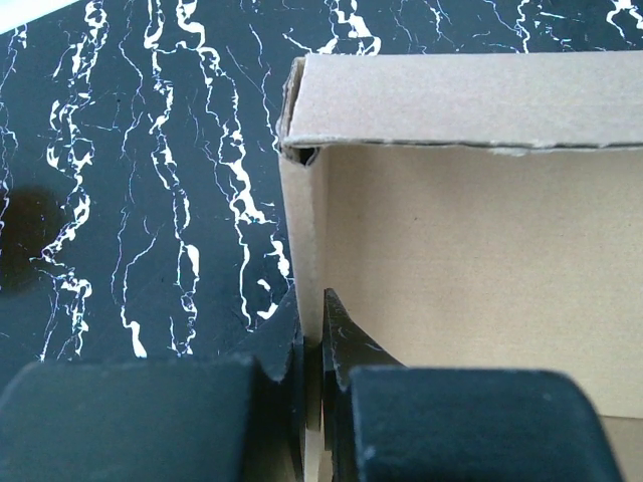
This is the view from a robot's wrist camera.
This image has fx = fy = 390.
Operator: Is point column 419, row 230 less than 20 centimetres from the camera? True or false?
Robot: true
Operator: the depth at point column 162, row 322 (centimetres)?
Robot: About 29.7 centimetres from the camera.
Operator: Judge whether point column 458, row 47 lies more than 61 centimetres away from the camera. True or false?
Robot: false
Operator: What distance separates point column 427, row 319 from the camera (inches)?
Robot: About 7.2 inches from the camera.
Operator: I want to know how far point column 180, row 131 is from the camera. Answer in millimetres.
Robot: 345 millimetres, roughly.
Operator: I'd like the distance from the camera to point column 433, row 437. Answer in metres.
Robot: Roughly 0.030 metres.
